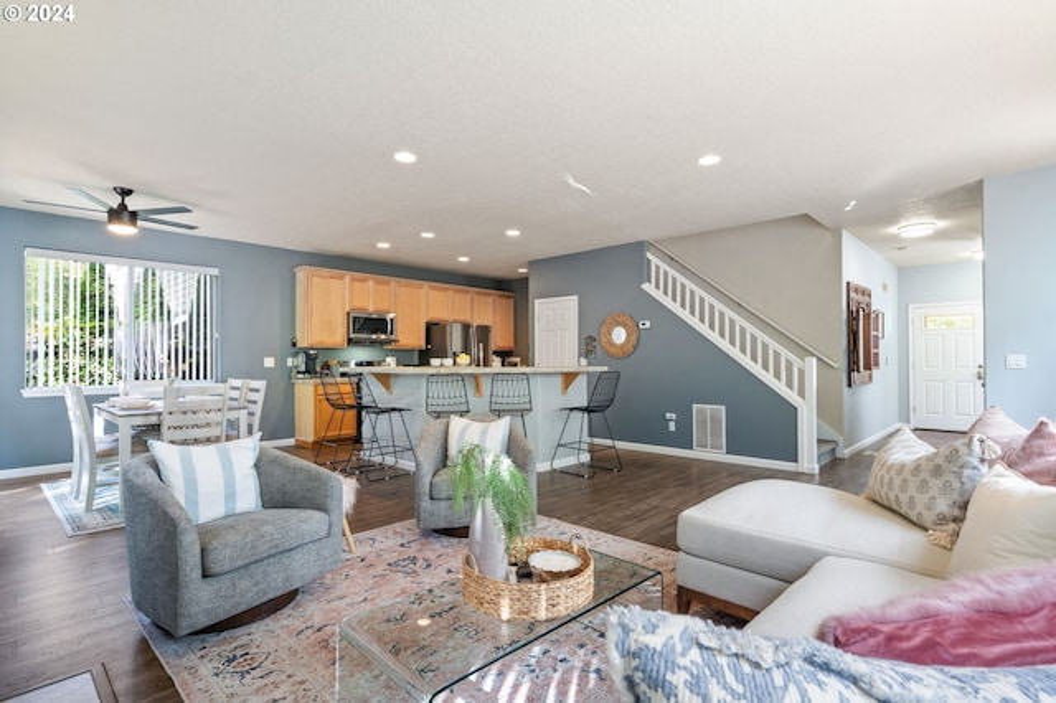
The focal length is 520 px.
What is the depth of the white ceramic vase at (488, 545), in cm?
183.8
